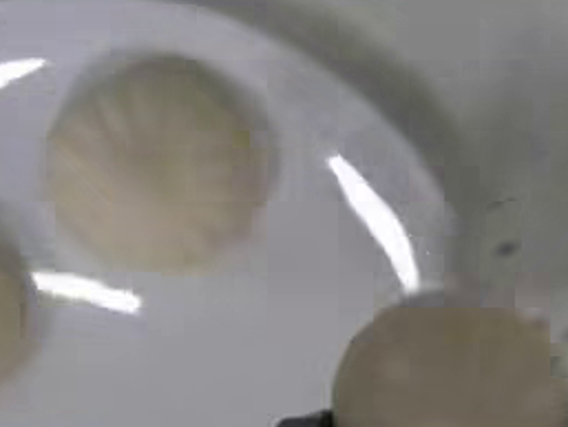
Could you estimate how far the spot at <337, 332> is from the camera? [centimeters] 34.7 cm.
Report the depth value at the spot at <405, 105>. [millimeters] 355 mm.
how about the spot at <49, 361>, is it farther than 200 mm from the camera Yes.
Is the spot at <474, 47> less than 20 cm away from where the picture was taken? No.
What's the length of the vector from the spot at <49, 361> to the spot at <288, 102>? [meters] 0.159 m.
